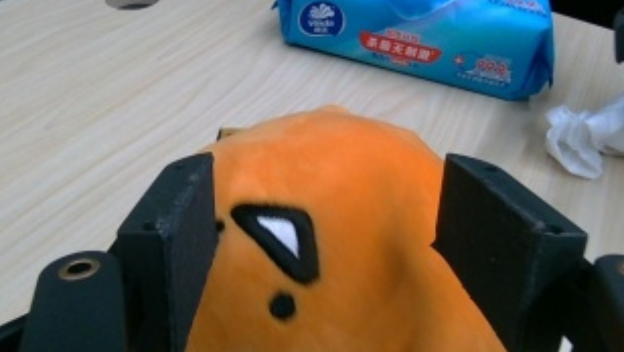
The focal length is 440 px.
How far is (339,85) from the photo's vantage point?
32.8 centimetres

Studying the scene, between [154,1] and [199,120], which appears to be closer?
[199,120]

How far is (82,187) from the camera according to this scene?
0.792ft

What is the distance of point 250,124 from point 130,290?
231 mm

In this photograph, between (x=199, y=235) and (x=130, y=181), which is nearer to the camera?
(x=199, y=235)

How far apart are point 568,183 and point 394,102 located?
12.2 cm

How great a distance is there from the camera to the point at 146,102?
0.30 m

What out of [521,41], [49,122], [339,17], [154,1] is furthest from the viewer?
[154,1]

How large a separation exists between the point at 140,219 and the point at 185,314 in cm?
1.8

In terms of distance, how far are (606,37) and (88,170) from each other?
458 millimetres

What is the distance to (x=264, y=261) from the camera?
9.8cm

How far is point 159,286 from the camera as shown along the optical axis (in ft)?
0.22

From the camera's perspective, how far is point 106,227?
0.23 meters

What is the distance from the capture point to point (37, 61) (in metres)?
0.32

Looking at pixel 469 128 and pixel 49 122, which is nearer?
pixel 49 122

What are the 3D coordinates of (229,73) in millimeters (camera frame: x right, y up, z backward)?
(-62, 77, -326)

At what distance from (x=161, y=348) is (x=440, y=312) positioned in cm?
6.1

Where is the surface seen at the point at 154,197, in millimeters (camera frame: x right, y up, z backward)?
(-28, -4, -76)

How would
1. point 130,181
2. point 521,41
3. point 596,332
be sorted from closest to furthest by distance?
point 596,332
point 130,181
point 521,41

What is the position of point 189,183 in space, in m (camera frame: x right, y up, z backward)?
(-0.023, -0.001, -0.082)

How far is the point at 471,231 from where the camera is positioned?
90mm

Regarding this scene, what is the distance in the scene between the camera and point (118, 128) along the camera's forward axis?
0.906 ft

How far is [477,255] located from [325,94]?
24.6cm
